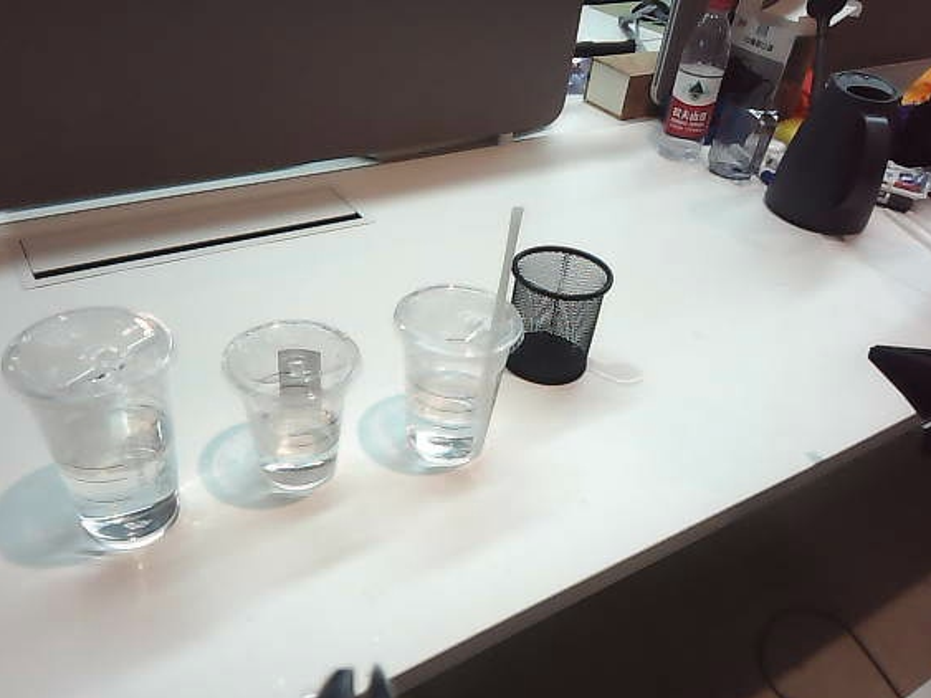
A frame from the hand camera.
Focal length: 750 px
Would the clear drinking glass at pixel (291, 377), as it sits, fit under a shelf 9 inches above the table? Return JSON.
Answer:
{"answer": true}
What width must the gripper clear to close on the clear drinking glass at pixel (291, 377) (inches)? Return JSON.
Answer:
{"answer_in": 3.0}
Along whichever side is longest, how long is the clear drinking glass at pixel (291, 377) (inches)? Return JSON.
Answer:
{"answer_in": 4.8}
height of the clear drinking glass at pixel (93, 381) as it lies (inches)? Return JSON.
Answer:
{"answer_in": 5.9}
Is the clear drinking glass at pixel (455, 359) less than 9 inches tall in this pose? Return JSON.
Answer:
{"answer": true}
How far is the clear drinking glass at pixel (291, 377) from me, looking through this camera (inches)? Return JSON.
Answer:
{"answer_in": 20.4}
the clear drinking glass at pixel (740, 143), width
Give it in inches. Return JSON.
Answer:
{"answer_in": 2.9}
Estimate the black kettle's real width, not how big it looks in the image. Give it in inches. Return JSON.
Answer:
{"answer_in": 4.5}
